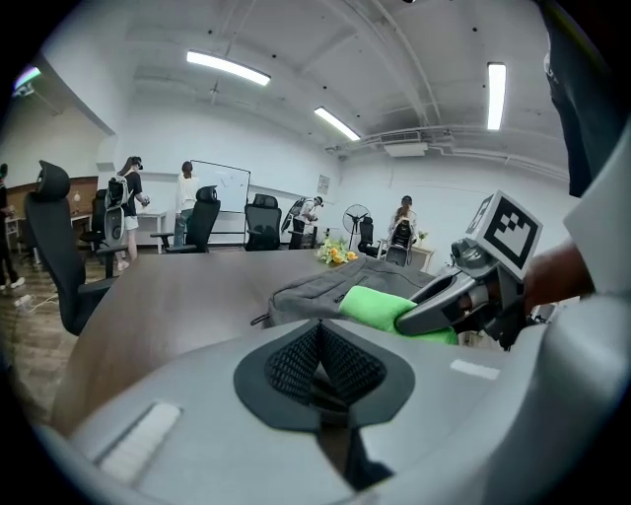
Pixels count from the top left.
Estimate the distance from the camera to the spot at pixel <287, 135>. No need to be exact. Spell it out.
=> three hundred seven centimetres
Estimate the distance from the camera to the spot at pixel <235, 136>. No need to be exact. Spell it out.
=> two hundred forty centimetres
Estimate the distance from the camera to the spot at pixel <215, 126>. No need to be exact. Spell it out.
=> two hundred nine centimetres
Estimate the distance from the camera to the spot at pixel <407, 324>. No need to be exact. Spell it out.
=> fourteen centimetres
